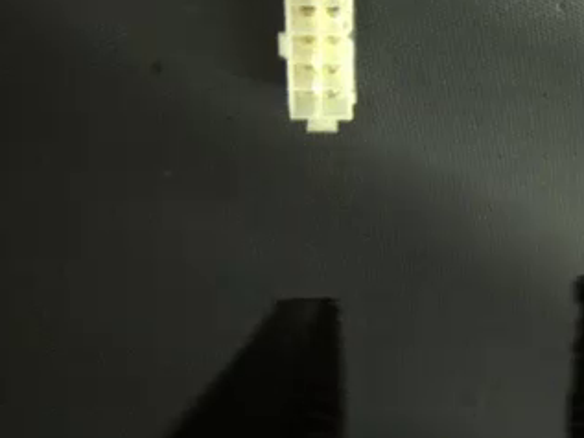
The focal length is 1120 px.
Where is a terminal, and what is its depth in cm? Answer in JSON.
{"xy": [319, 30], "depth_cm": 17.0}
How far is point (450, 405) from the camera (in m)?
0.213
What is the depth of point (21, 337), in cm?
19.7
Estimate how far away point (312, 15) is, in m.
0.169
